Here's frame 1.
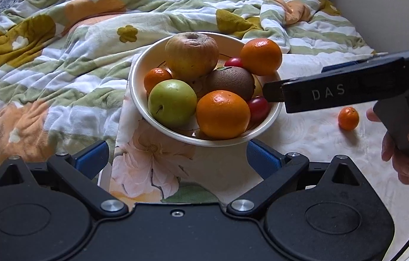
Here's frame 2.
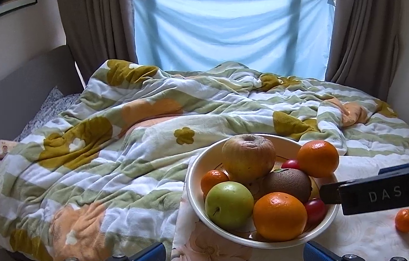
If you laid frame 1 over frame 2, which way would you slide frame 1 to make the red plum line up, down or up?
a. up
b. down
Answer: b.
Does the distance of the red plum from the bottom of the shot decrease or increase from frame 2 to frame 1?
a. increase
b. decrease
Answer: a.
